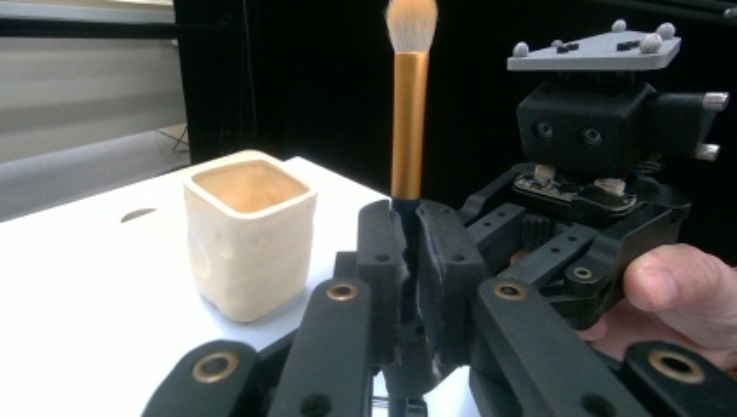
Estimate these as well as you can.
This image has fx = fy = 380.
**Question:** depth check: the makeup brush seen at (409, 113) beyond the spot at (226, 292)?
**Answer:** no

